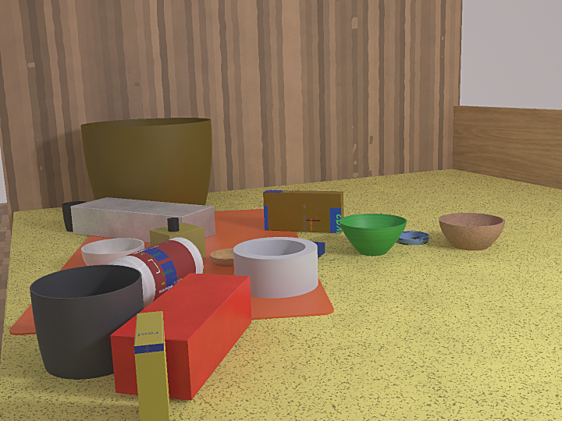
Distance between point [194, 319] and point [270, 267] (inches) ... 8.0 in
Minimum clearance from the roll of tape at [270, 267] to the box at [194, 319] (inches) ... 3.1 in
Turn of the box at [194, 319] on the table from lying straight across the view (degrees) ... 76 deg
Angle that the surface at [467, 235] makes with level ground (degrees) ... 69 deg
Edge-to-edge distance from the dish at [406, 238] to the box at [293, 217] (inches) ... 3.6 in
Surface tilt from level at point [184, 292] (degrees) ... 0 deg
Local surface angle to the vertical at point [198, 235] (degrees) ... 0 deg
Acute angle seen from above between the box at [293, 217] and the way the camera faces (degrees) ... 73 deg
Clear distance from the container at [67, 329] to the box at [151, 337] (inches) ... 2.9 in
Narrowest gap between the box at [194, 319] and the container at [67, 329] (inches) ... 0.3 in
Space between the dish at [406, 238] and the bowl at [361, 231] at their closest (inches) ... 1.1 in
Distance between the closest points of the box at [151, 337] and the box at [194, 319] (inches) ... 0.3 in
